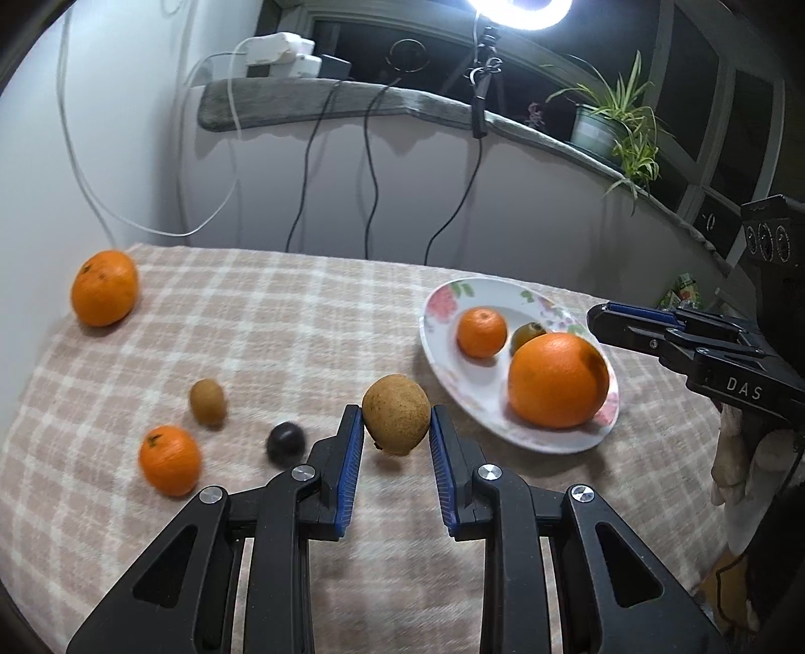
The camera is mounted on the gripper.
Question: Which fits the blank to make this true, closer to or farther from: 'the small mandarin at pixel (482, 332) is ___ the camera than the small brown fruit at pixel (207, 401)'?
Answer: Farther from

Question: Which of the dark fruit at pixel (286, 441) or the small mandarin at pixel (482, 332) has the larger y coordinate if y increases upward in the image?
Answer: The small mandarin

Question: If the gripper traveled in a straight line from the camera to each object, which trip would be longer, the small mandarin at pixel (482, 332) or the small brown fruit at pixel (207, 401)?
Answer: The small mandarin

